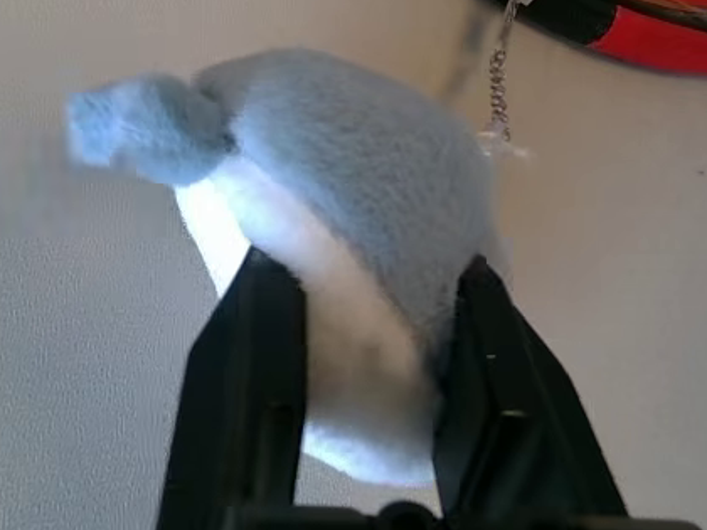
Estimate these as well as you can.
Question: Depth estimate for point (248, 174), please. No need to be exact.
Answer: I'd say 0.12 metres.

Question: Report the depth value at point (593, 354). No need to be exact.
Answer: 0.20 metres.

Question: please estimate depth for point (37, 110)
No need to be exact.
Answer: 0.16 metres, roughly.

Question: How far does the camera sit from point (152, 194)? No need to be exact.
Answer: That's 0.17 metres.

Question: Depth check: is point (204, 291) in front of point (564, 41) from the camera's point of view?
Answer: yes

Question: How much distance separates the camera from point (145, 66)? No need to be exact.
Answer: About 0.17 metres.

